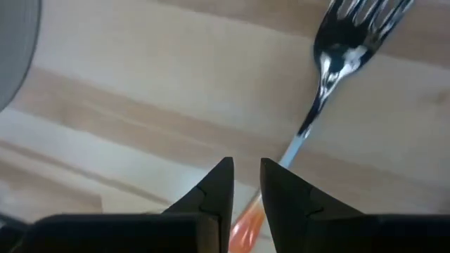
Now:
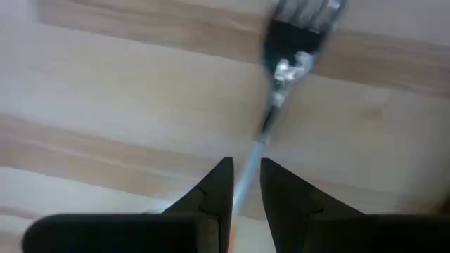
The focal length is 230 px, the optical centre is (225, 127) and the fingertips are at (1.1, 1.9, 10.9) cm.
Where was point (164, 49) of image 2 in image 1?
[223, 21]
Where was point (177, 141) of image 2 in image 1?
[222, 115]
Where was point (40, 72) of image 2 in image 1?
[99, 38]
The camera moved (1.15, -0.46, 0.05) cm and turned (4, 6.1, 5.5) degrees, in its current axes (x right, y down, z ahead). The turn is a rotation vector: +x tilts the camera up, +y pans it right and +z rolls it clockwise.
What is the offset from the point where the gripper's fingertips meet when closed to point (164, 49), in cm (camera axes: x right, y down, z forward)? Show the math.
In image 1: (223, 21)
Lens distortion: small
Without the rotation = (223, 21) rotated by (-4, -6.1, -5.5) degrees = (190, 41)
Disparity in x = 190 − 164 = 26 px
Pixels from centre = 190 − 225 = -35 px
Depth = (focal length × move right − pixels from centre × move ahead) ÷ disparity = (230 × 1.15 − (-35) × 0.05) ÷ 26 = (264.5 − (-1.75)) ÷ 26 = 266.25 ÷ 26 = 10.2 cm
Right of the camera = (x − centre x) × depth ÷ focal length = (164 − 225) × 10.2 ÷ 230 = -2.7 cm
Down from the camera = (y − centre y) × depth ÷ focal length = (49 − 127) × 10.2 ÷ 230 = -3.5 cm
Offset = (right, down, depth) − fingertips = (-2.7, -3.5, 10.2) − (1.1, 1.9, 10.9) = (-3.8, -5.4, -0.7) cm
Would closing now pinch that exact spot? no
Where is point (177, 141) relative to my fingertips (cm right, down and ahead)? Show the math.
In image 1: (222, 115)
Lens distortion: small
Without the rotation = (222, 115) rotated by (-4, -6.1, -5.5) degrees = (197, 133)
Disparity in x = 197 − 177 = 20 px
Pixels from centre = 197 − 225 = -28 px
Depth = (focal length × move right − pixels from centre × move ahead) ÷ disparity = (230 × 1.15 − (-28) × 0.05) ÷ 20 = (264.5 − (-1.4)) ÷ 20 = 265.9 ÷ 20 = 13.3 cm
Right of the camera = (x − centre x) × depth ÷ focal length = (177 − 225) × 13.3 ÷ 230 = -2.8 cm
Down from the camera = (y − centre y) × depth ÷ focal length = (141 − 127) × 13.3 ÷ 230 = 0.8 cm
Offset = (right, down, depth) − fingertips = (-2.8, 0.8, 13.3) − (1.1, 1.9, 10.9) = (-3.9, -1.1, 2.4) cm
Would closing now pinch that exact spot? no
